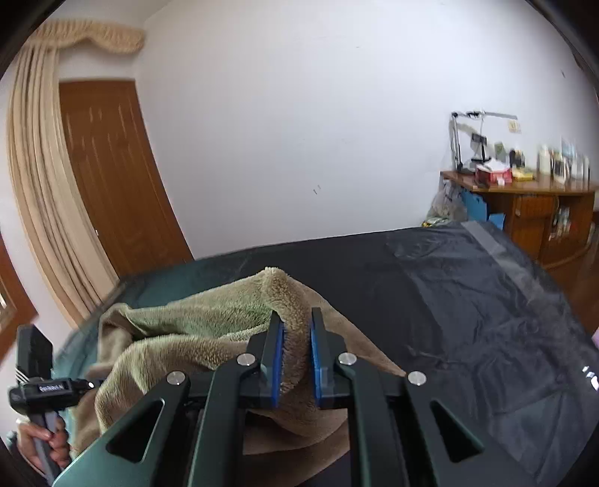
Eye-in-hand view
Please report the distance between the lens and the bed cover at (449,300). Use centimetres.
about 29.5 centimetres
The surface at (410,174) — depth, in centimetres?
about 139.0 centimetres
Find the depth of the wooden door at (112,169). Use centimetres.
about 125.9 centimetres
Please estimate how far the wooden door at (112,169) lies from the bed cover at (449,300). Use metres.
about 2.044 metres
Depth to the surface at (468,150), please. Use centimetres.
about 118.3 centimetres
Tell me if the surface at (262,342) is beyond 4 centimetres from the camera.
yes
